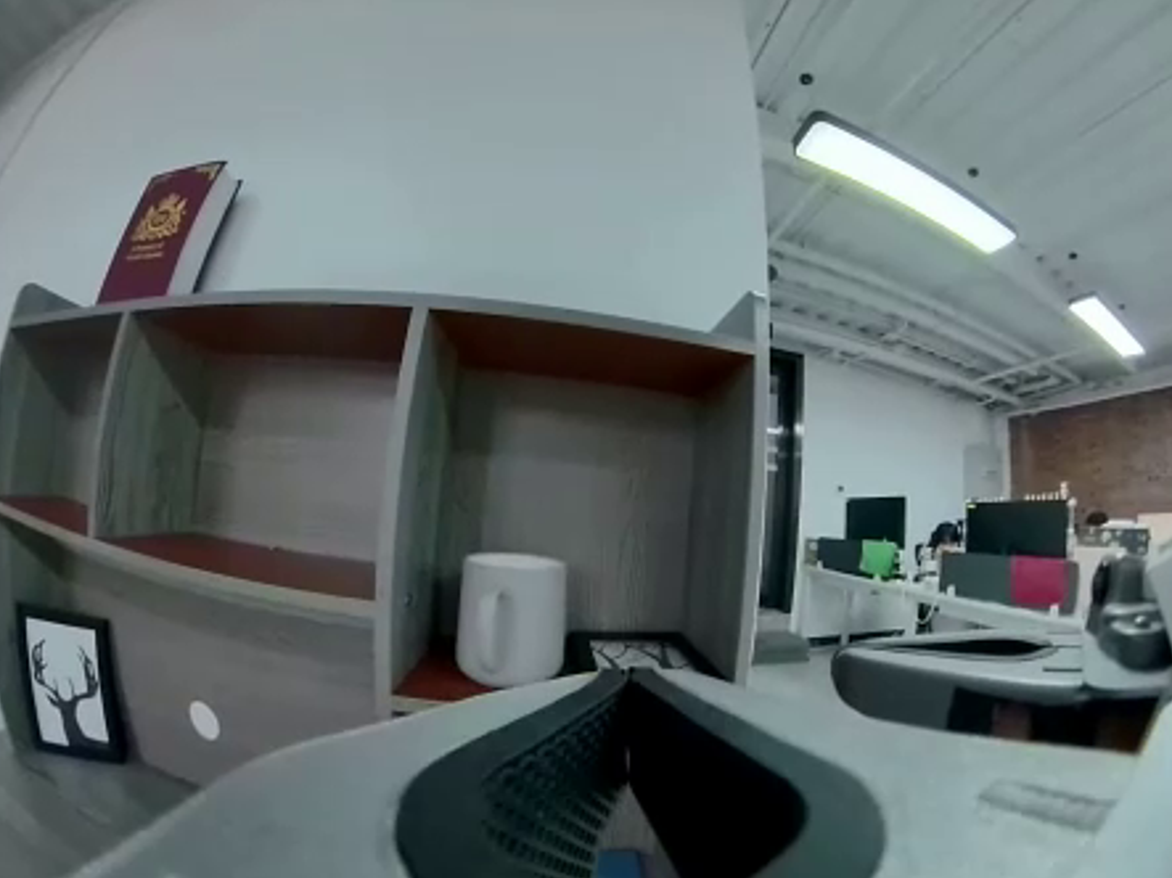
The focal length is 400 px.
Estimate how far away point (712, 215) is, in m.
0.442
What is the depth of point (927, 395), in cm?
372.0
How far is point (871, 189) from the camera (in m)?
1.249
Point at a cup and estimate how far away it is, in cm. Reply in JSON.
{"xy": [511, 614], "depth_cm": 26.6}
